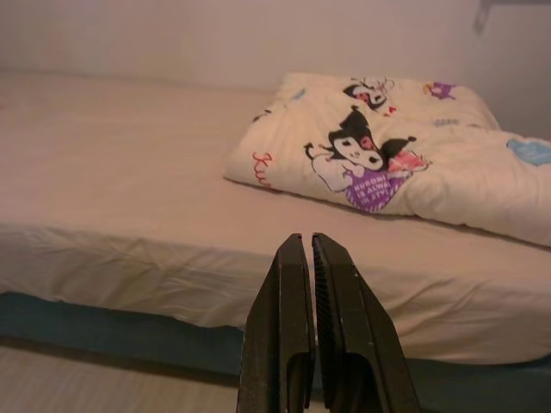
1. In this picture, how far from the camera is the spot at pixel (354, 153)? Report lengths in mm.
~665 millimetres.
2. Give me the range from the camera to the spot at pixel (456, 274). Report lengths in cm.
~53.9 centimetres.
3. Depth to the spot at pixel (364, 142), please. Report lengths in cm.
~69.5 centimetres.
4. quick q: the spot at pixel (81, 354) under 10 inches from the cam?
No.
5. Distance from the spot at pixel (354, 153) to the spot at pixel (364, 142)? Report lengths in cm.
~4.8 centimetres.
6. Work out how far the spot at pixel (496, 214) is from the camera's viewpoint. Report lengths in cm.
~57.8 centimetres.
